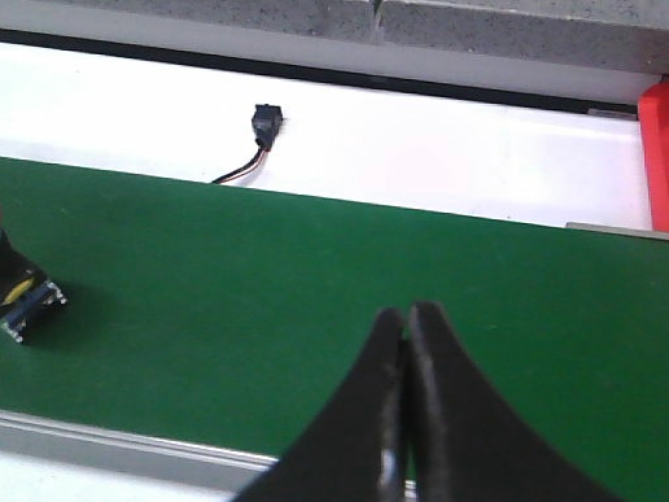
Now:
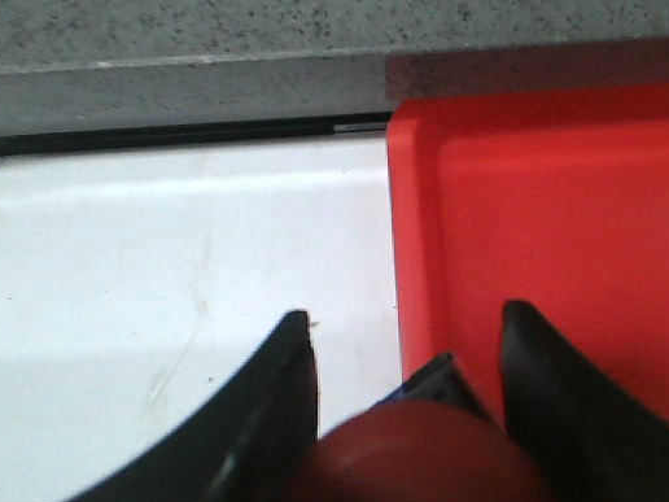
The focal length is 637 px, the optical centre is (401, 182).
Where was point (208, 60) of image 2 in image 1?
[569, 18]
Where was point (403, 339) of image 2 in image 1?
[653, 198]
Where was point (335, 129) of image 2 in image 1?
[589, 111]
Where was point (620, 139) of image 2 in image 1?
out of view
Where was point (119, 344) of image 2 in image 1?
[451, 189]
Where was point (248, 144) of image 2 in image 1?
[533, 108]
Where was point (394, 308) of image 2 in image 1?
[632, 205]
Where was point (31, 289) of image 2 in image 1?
[396, 153]
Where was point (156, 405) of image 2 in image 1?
hidden
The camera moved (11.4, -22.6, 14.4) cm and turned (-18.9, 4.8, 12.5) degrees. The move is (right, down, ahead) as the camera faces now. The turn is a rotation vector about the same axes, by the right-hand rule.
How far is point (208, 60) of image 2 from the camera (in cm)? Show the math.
In image 1: (569, 18)
Lens distortion: small
Corrected for the turn = (569, 18) rotated by (18.9, -4.8, -12.5) degrees = (466, -264)
Parallax in y = -264 - 60 = -324 px
Pixels from centre = -264 - 182 = -446 px
Depth = (focal length × move down - pixels from centre × move ahead) / parallax = (637 × (-22.6) - (-446) × 14.4) / (-324) = (-14396.2 - (-6422.4)) / (-324) = -7973.8 / (-324) = 24.6 cm
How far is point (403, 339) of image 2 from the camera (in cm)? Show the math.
In image 1: (653, 198)
Lens distortion: small
Corrected for the turn = (653, 198) rotated by (18.9, -4.8, -12.5) degrees = (580, -66)
Parallax in y = -66 - 339 = -405 px
Pixels from centre = -66 - 182 = -248 px
Depth = (focal length × move down - pixels from centre × move ahead) / parallax = (637 × (-22.6) - (-248) × 14.4) / (-405) = (-14396.2 - (-3571.2)) / (-405) = -10825 / (-405) = 26.7 cm
